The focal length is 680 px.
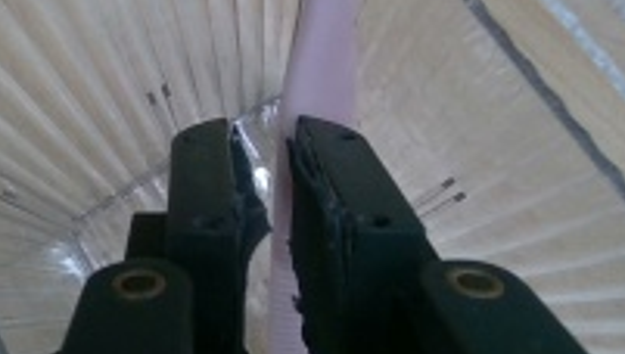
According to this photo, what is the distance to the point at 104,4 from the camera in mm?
101

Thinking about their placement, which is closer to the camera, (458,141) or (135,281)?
(135,281)

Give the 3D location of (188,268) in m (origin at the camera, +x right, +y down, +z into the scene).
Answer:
(-0.014, 0.010, 0.077)

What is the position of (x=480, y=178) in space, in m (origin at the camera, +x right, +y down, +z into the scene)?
(0.045, 0.000, 0.195)

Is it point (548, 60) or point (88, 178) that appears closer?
point (88, 178)

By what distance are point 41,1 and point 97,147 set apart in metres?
0.064

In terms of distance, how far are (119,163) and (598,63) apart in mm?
139

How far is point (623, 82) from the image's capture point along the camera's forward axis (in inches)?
8.12

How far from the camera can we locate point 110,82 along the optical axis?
12.6 centimetres

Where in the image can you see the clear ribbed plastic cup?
[13, 122]

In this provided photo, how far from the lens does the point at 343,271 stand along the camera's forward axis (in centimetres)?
8.0

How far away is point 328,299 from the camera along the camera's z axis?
0.085 meters

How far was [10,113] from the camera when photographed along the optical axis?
109mm

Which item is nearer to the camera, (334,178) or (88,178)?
(334,178)

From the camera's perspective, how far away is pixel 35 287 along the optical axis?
0.178 metres

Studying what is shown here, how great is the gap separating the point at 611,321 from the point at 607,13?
0.088m

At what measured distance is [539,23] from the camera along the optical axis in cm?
20.7

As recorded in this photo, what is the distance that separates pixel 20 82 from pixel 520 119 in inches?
5.55
